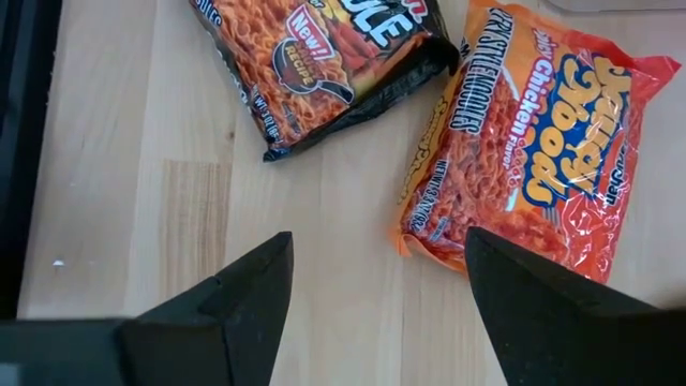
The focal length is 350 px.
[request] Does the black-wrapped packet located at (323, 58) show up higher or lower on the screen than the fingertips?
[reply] higher
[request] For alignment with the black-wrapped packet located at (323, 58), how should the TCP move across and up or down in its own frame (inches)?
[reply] left: 0.7; up: 2.2
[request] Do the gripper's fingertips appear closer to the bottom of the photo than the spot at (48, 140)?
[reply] yes
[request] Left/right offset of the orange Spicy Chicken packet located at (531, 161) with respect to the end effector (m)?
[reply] right: 0.073
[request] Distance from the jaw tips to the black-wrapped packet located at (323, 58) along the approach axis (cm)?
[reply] 7.1
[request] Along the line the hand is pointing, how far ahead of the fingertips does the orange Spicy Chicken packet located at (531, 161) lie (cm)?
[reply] 5.2
